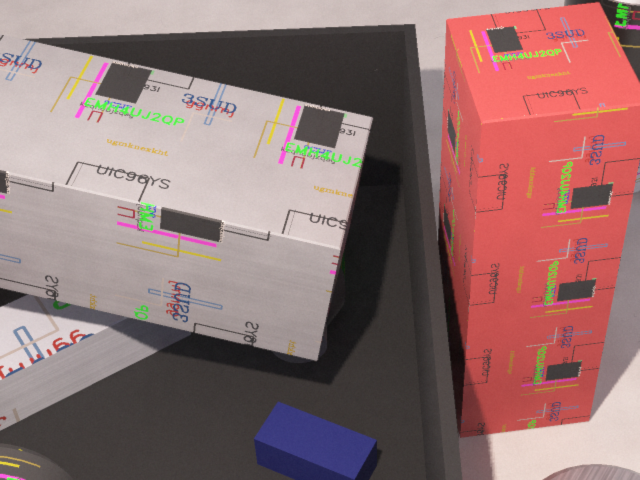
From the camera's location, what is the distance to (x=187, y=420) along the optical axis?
64.1cm

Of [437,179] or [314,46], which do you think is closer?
[314,46]

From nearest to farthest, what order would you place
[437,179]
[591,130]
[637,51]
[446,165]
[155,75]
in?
[591,130] < [446,165] < [155,75] < [637,51] < [437,179]

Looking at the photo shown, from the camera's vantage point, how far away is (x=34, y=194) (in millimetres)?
557

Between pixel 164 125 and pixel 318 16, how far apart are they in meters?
0.34

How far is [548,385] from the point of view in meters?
0.61

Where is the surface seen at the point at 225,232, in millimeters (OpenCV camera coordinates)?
(-43, -3, 552)

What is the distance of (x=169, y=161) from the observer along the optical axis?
57.2 cm

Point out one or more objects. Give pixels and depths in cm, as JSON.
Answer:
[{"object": "box", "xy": [533, 210], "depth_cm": 51.7}]

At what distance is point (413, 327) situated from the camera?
0.68 meters

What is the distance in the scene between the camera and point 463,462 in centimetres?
61.9

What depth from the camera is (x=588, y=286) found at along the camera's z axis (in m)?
0.56

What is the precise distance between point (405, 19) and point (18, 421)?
419 millimetres

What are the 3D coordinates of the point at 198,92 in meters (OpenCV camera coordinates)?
(-0.061, -0.074, 0.612)

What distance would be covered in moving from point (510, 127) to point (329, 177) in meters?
0.12

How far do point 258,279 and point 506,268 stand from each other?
0.378 ft

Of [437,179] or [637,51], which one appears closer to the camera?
[637,51]

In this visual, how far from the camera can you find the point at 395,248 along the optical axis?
0.72m
